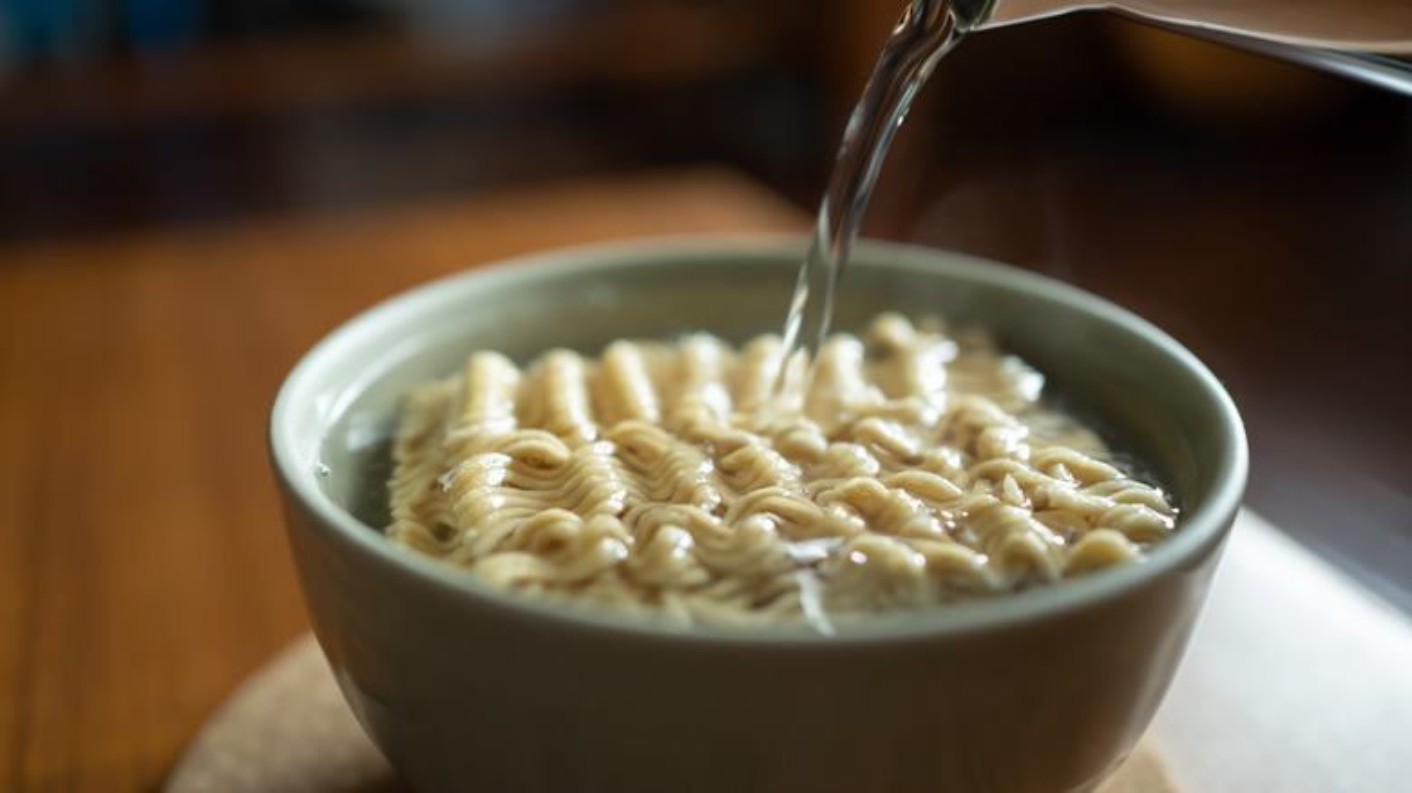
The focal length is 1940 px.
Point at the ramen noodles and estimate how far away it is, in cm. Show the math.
Position in the image: (763, 477)
Endpoints: (393, 471), (1170, 504)
Span in pixels = sqrt((1170 - 393)^2 + (504 - 471)^2) = 778 px
Real span ≈ 12.5 cm
Distance from the camera = focal length * real span / span in pixels = 1940 * 12.5 / 778 = 31.2 cm
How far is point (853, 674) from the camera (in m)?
0.25
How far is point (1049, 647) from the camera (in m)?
0.26
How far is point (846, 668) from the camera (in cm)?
24.9
